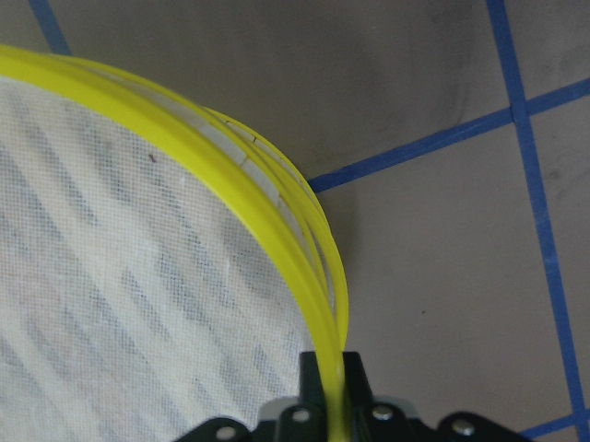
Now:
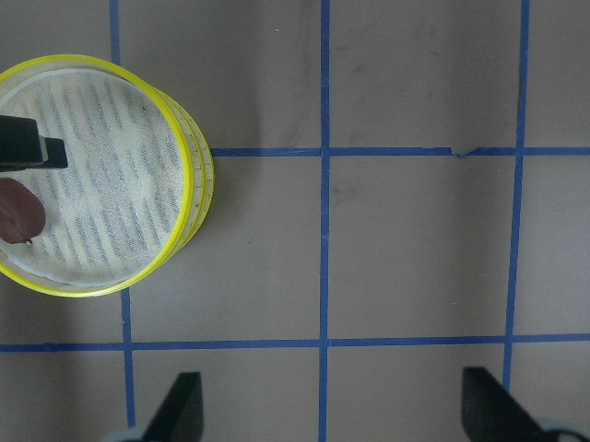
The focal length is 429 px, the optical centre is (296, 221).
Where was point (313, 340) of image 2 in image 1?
[563, 418]
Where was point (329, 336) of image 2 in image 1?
[588, 405]
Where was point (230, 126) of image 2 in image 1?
[331, 127]
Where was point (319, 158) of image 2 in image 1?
[512, 127]
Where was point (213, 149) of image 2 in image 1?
[313, 181]
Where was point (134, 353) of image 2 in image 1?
out of view
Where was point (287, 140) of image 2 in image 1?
[444, 115]
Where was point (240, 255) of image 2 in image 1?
[413, 336]
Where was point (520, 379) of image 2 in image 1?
out of view
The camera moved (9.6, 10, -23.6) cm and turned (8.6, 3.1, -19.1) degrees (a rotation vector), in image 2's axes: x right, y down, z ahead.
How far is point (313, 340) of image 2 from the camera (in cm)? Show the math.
Same point in image 1: (563, 418)
Lens distortion: small
Corrected for the turn = (563, 418) rotated by (-8.6, -3.1, 19.1) degrees = (462, 576)
Disparity in y = 576 - 340 = 236 px
Pixels from centre = 576 - 221 = 355 px
Depth = (focal length * move down - pixels from centre * move ahead) / disparity = (429 * 10 - 355 * (-23.6)) / 236 = (4290 - (-8378)) / 236 = 12668 / 236 = 53.7 cm
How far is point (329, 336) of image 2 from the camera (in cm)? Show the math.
Same point in image 1: (588, 405)
Lens distortion: small
Corrected for the turn = (588, 405) rotated by (-8.6, -3.1, 19.1) degrees = (491, 569)
Disparity in y = 569 - 336 = 233 px
Pixels from centre = 569 - 221 = 348 px
Depth = (focal length * move down - pixels from centre * move ahead) / disparity = (429 * 10 - 348 * (-23.6)) / 233 = (4290 - (-8212.8)) / 233 = 12502.8 / 233 = 53.7 cm
